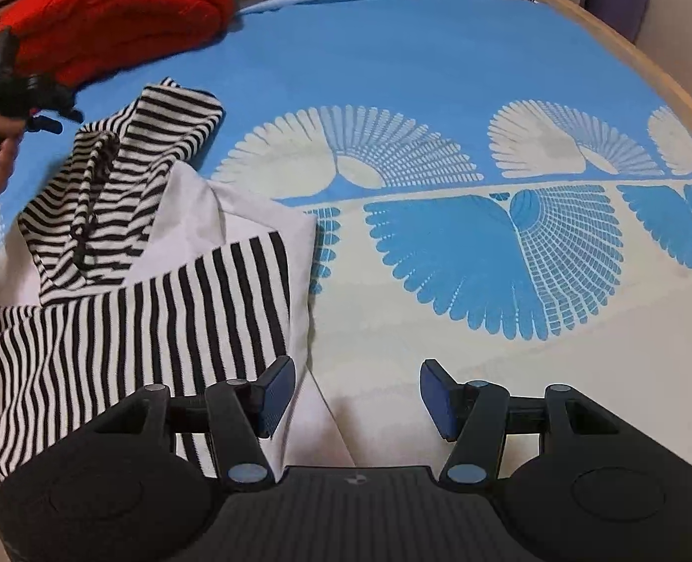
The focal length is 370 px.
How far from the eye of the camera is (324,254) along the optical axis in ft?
1.002

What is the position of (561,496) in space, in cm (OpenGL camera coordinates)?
(3.5, -3.5, -4.6)

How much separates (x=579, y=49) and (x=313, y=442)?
2.662 feet

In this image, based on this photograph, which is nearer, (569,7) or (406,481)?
(406,481)

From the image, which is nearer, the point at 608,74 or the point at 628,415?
the point at 628,415

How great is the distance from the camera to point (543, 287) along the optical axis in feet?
0.918

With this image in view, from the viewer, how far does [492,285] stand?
0.283 meters

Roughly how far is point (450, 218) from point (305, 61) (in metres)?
0.350

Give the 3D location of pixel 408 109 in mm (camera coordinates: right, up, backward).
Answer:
(73, 205, -408)

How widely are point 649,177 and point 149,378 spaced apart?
0.582 meters

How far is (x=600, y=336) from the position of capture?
0.253m

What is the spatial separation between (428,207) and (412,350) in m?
0.137

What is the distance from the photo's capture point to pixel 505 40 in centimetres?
52.7

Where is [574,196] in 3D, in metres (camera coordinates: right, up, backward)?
(0.238, 0.089, -0.331)

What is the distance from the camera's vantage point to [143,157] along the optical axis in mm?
367

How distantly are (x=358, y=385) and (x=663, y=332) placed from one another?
28.5 cm

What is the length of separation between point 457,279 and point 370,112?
0.771 feet

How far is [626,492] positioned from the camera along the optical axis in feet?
0.137

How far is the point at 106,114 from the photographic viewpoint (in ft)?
1.508

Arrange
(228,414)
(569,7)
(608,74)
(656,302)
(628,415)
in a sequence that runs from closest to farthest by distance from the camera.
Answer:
(228,414) < (628,415) < (656,302) < (608,74) < (569,7)

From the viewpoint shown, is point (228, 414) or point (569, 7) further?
point (569, 7)

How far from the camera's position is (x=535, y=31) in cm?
56.5

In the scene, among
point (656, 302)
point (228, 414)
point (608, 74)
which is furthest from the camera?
point (608, 74)
